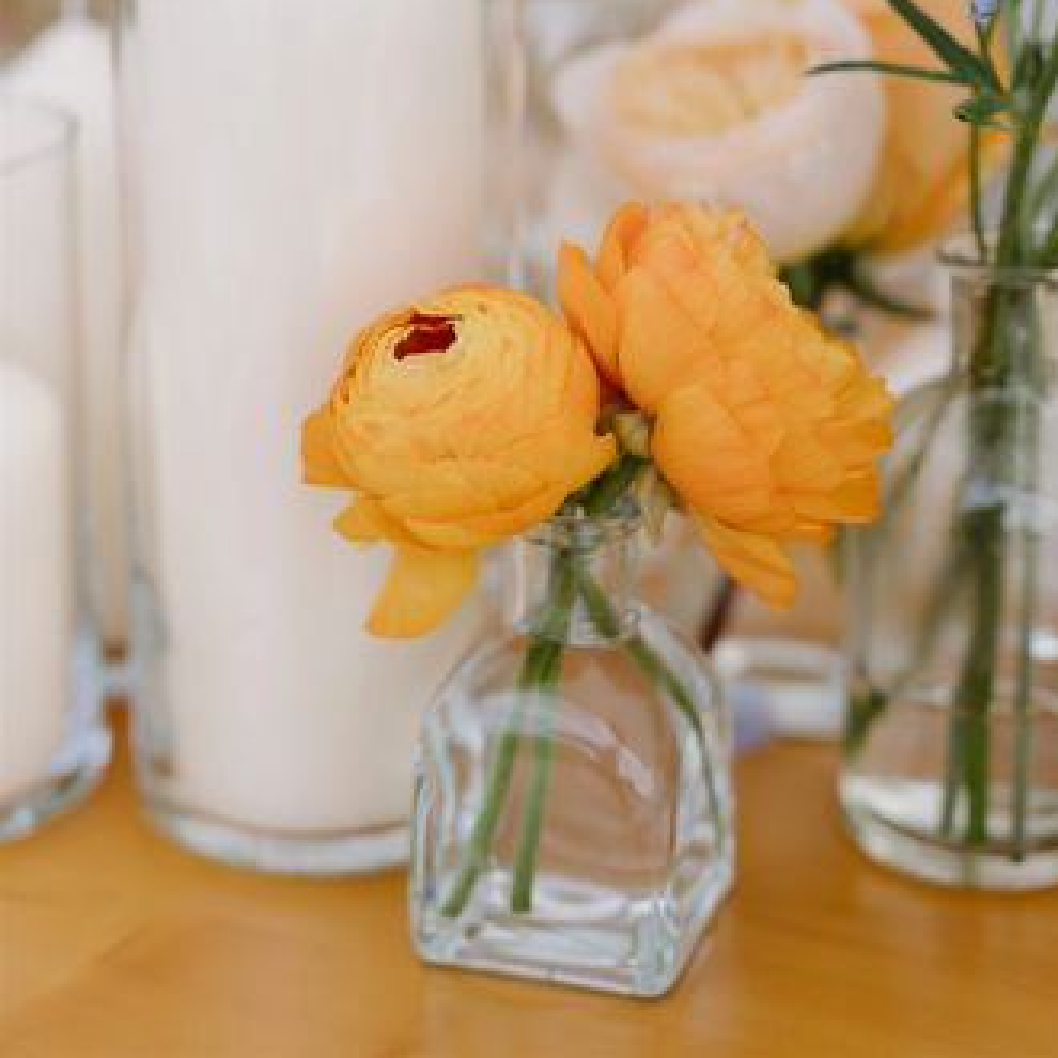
Camera distance of the clear glass bud vase at 995,610?
[1] 849 mm
[2] 526 mm
[3] 202 mm
[4] 326 mm
1
How far does the white candle in glass at 274,296 lie from the point of view of this shot?
[1] 381 mm
[2] 827 mm
2
